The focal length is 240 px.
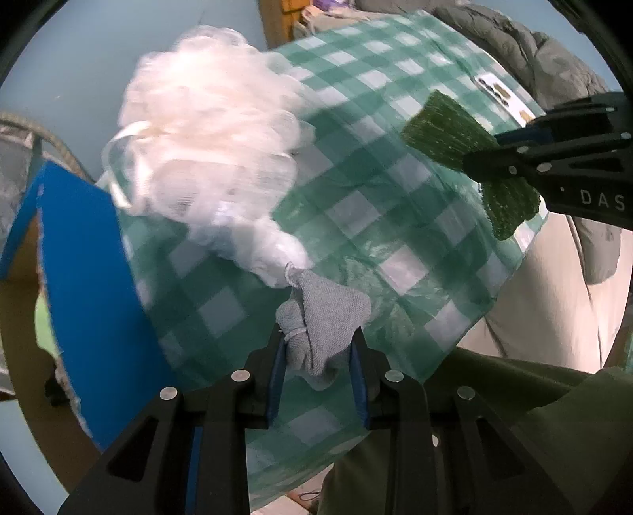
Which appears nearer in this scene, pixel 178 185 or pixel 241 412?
pixel 241 412

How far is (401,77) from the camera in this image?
0.20 m

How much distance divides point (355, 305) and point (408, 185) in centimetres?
12.4

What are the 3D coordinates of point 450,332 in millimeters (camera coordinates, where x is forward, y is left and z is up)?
(161, -104, -51)

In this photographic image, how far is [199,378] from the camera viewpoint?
16.4 cm

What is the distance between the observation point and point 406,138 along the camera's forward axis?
118mm

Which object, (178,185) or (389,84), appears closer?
(178,185)

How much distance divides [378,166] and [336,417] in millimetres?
201

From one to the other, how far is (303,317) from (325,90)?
0.734 ft

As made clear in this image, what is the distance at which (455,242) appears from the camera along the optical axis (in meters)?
0.17

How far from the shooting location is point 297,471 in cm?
14.9

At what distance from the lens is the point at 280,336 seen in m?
0.10

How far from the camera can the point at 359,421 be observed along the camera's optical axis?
0.509 feet

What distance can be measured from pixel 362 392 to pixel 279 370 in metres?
0.03

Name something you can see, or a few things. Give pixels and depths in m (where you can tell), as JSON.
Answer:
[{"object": "green scrubber", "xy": [447, 135], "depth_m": 0.104}, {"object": "table", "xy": [396, 222], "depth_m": 0.177}, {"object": "white mesh puff", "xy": [206, 131]}, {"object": "small grey cloth", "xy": [323, 317], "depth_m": 0.104}, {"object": "blue board", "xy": [87, 285]}]

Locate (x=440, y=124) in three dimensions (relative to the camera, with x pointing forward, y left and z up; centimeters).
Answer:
(10.1, -6.7, 7.6)

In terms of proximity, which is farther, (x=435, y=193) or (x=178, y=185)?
(x=435, y=193)

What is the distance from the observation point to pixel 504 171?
88 mm
